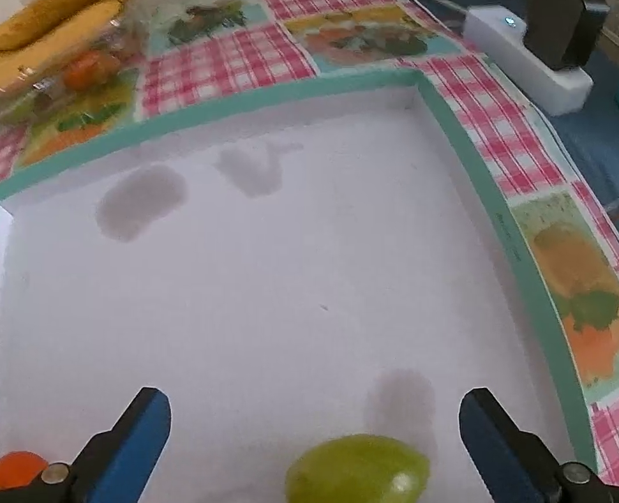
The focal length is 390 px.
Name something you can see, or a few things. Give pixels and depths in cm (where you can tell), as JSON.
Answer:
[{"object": "white power strip", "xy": [523, 57], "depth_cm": 23.4}, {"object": "orange", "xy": [18, 470], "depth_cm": 11.6}, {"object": "clear container", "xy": [59, 90]}, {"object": "green fruit", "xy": [356, 486], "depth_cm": 10.8}]

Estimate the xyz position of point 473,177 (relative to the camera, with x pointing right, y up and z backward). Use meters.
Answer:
(0.081, 0.038, -0.181)

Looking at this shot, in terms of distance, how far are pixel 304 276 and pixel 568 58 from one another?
0.791ft

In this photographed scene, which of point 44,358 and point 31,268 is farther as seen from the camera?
point 31,268

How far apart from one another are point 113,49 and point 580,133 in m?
0.357

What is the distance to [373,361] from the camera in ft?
0.521

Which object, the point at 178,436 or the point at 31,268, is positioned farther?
the point at 31,268

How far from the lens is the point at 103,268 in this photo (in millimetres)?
191

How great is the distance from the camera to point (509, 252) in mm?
161

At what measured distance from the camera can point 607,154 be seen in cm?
21.1

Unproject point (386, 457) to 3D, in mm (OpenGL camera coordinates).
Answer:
(25, -67, -114)

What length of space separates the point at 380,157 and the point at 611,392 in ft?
0.580

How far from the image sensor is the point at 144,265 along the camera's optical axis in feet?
0.620

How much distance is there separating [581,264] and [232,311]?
0.605 feet

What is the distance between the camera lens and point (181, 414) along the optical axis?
0.153m

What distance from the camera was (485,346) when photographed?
0.517 feet

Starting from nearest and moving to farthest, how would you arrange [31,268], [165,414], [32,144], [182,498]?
[165,414] < [182,498] < [31,268] < [32,144]

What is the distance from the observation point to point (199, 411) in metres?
0.153
